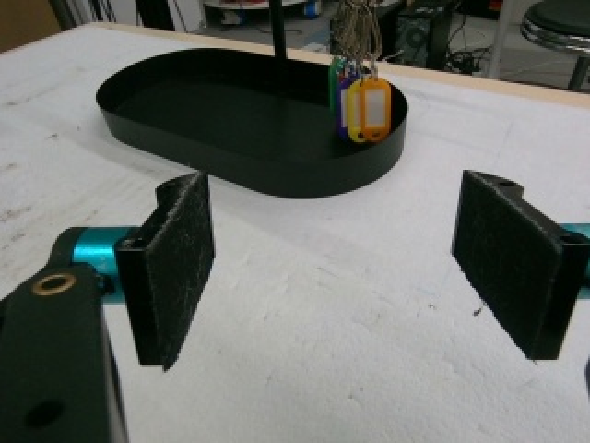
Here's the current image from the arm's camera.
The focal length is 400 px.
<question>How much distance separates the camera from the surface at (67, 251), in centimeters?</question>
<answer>about 8.4 cm</answer>
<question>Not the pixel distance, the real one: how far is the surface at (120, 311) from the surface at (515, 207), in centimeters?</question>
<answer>about 20.3 cm</answer>
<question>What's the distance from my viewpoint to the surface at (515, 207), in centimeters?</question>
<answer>about 8.4 cm</answer>
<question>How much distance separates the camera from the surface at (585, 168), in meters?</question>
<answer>about 0.276 m</answer>
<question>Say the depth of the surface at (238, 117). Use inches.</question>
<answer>about 14.7 in</answer>
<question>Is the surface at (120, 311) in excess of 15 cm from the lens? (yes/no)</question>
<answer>yes</answer>
